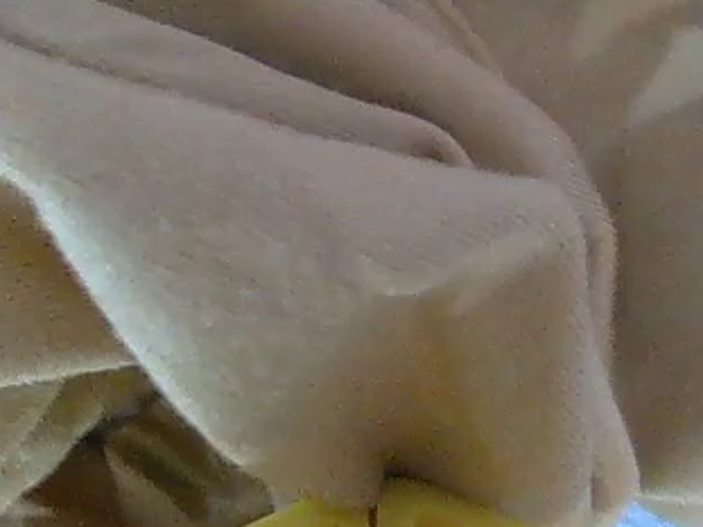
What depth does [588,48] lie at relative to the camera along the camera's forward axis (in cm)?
11.4

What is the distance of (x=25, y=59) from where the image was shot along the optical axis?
0.257ft

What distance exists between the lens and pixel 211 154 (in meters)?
0.079

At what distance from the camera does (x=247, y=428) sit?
8.3 centimetres

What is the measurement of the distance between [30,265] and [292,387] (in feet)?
0.102

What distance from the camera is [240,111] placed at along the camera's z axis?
84 millimetres

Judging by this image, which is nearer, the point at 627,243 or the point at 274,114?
the point at 274,114

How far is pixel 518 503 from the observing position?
89mm

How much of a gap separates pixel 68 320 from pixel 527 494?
0.050 metres

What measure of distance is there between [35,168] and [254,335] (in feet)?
0.079

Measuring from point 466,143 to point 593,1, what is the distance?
0.033 meters

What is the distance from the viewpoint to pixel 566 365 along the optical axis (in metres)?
0.087

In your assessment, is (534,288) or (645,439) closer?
(534,288)

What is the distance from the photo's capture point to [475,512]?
0.086 metres

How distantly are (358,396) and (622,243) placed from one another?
53mm

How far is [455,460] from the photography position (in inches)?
3.48

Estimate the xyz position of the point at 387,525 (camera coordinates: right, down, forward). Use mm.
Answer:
(3, 24, 82)

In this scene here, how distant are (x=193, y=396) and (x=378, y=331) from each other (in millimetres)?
18

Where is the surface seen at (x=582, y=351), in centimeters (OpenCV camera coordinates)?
(2.3, 0.9, 8.8)

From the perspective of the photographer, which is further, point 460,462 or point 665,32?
point 665,32

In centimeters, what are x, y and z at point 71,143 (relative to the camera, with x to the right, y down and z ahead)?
(-2.4, -1.0, 7.6)
